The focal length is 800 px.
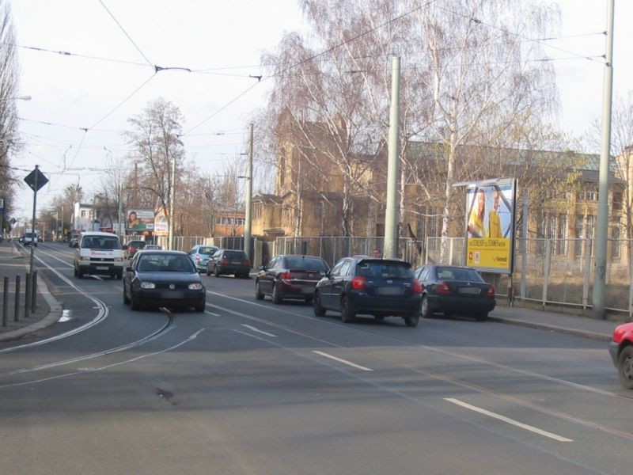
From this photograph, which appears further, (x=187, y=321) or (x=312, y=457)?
(x=187, y=321)

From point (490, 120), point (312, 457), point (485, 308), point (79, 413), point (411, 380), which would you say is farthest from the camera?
point (490, 120)

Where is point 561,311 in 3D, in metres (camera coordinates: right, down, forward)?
(7.44, 2.25, 24.38)

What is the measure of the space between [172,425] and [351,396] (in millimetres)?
2446

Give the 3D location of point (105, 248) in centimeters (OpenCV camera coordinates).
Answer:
(-945, 51, 3597)

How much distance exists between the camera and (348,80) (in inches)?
1608

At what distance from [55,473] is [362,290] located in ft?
42.8

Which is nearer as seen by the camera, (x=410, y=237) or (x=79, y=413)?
(x=79, y=413)

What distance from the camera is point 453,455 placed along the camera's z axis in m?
6.57

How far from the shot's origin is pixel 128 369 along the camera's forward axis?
10.8 meters

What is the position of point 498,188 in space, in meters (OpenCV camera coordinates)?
(6.13, -1.66, 26.97)

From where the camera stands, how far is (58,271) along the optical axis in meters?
42.1

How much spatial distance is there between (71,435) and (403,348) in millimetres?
7961

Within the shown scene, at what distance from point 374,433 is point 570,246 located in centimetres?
1847

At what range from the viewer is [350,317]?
61.9 feet

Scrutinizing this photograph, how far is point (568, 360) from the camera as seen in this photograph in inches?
537

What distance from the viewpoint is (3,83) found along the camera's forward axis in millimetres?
32219

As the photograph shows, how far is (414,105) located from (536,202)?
836 centimetres

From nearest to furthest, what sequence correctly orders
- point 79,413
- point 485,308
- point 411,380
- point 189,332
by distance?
1. point 79,413
2. point 411,380
3. point 189,332
4. point 485,308

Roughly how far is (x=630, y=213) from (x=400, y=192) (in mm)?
14145

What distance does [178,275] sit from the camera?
19812 mm

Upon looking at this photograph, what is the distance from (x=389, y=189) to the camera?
2708cm

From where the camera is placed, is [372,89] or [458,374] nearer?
[458,374]
